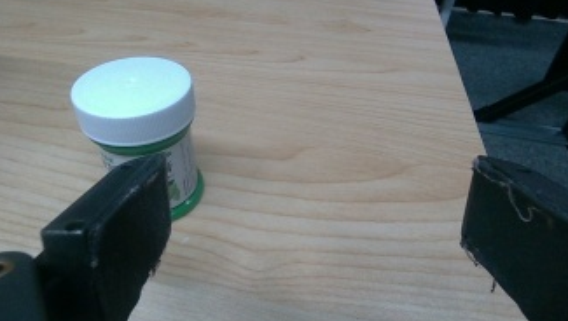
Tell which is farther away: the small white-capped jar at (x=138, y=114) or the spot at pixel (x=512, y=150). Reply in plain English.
I'd go with the spot at pixel (x=512, y=150).
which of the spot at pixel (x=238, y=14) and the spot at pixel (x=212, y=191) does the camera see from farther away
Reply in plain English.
The spot at pixel (x=238, y=14) is deeper.
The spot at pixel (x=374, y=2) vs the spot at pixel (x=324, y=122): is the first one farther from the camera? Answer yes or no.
yes
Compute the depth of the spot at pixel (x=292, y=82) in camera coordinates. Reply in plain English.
Around 24.3 cm.
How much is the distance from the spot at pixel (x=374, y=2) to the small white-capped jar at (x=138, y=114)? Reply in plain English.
Roughly 30.7 cm in a straight line.
